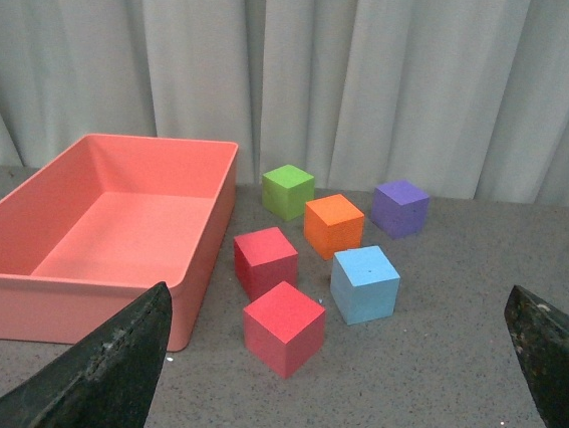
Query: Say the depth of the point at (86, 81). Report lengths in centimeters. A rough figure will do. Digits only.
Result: 66
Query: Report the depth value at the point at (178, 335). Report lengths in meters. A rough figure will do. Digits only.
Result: 0.41
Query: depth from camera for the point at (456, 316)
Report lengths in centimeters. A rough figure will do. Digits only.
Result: 47
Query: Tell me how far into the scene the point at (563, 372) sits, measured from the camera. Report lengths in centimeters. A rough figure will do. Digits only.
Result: 8
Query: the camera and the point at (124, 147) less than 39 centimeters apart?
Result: No.
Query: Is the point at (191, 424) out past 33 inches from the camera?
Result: No.
